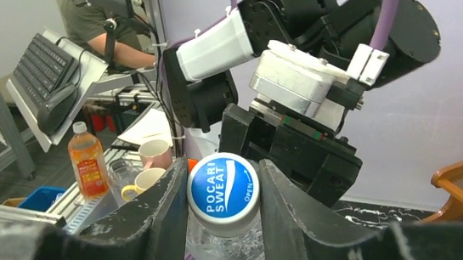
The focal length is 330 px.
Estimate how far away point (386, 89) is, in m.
0.719
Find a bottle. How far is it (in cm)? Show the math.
Location: (86, 152)
Edges: (77, 122), (98, 196)
Apparent span = √((98 - 77)² + (196 - 122)²) = 77 px
Real span ≈ 20.8 cm
Distance = focal length × real span / apparent span = 330 × 20.8 / 77 = 89.1 cm
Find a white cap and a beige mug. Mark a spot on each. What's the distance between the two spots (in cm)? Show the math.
White cap: pixel (222, 182), depth ≈ 12.9 cm
Beige mug: pixel (155, 152), depth ≈ 89.9 cm
Gap across the image ≈ 20.2 cm
Depth gap = 89.9 - 12.9 = 77.0 cm
Straight-line distance = √(gap across the image² + depth gap²) = √(20.2² + 77.0²) = 79.6 cm
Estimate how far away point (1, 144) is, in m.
2.265
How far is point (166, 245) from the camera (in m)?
0.087
